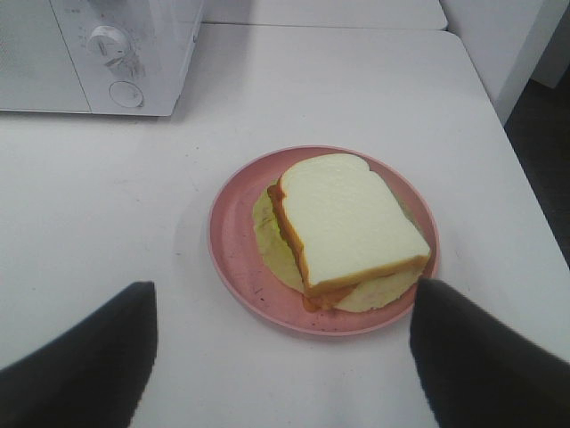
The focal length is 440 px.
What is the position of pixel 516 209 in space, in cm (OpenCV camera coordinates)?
(23.9, 1.3, 46.3)

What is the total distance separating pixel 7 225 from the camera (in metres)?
0.434

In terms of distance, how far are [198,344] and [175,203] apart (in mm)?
152

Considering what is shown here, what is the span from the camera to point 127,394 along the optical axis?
0.324ft

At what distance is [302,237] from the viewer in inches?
14.47

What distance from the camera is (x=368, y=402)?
13.21 inches

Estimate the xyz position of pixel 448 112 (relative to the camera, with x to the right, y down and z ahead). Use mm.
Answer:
(206, -106, 564)

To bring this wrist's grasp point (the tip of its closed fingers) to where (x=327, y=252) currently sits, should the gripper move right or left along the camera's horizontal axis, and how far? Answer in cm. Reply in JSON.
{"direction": "right", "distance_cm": 3.4}

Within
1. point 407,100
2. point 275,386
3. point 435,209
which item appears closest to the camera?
point 275,386

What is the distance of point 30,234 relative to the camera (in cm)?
42.7

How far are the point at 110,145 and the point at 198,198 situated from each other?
131mm

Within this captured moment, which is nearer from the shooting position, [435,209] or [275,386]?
[275,386]

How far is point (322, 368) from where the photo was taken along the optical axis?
1.151 feet

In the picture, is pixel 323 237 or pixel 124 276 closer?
pixel 323 237

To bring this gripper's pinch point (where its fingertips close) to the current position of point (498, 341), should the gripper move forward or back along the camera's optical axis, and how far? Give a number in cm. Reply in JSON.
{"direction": "back", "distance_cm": 3.5}

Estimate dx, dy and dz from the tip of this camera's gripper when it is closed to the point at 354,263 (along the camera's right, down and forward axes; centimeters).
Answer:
(5.5, 2.2, 23.4)

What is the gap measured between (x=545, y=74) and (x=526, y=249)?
1767mm

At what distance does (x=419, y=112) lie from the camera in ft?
1.844

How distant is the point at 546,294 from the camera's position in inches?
15.72

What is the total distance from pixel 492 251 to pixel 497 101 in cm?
24.4

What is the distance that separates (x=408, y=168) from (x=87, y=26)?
358 millimetres

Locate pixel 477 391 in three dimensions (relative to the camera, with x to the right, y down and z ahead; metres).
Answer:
(0.037, 0.038, 0.087)

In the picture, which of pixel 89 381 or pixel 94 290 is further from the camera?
pixel 94 290

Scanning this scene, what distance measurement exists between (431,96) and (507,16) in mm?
126

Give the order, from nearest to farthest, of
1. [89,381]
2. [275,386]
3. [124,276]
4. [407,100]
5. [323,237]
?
1. [89,381]
2. [275,386]
3. [323,237]
4. [124,276]
5. [407,100]

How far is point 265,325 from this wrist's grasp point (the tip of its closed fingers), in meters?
0.264

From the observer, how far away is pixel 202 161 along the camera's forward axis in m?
0.495
